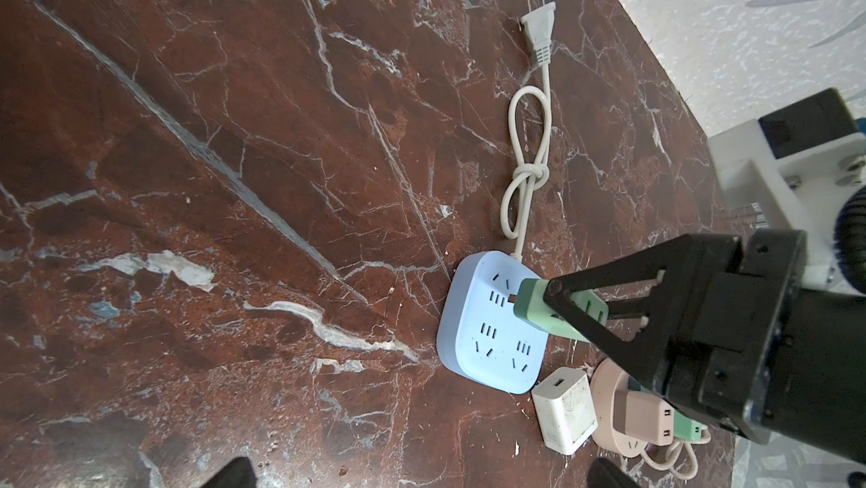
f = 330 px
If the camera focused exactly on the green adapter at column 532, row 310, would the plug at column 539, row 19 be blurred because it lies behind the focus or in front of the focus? Behind the focus.
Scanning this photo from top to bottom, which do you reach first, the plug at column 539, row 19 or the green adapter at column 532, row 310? The plug.
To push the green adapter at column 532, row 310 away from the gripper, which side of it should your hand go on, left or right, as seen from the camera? Left.
